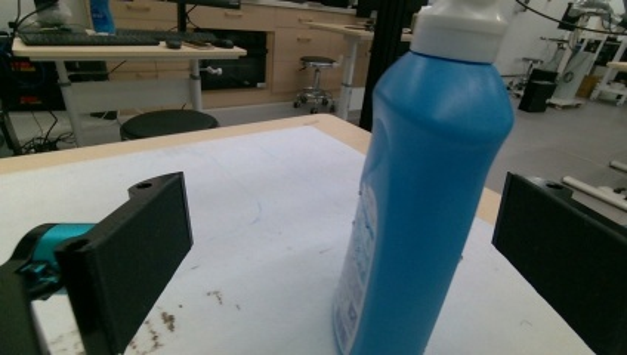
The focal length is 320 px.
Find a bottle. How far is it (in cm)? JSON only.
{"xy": [442, 114], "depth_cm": 10.8}
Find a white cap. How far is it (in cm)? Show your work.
Pixel: (460, 25)
Edges: (413, 31), (505, 31)
Size in the image = 505 - 413 = 92 px
True size ≈ 3.2 cm
Depth = focal length · true size / size in the image = 320 · 3.2 / 92 = 11.1 cm
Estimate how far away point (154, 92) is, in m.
1.65
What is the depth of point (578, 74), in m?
3.95
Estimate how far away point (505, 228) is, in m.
0.10
